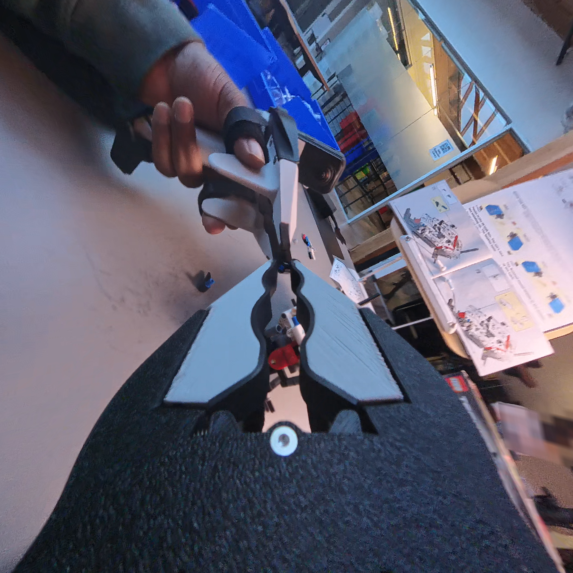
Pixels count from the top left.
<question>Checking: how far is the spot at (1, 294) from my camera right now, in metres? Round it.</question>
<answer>0.13 metres</answer>
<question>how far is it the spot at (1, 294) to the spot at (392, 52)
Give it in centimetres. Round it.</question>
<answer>612 centimetres</answer>
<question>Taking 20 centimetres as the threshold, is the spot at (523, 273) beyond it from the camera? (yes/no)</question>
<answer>Yes</answer>
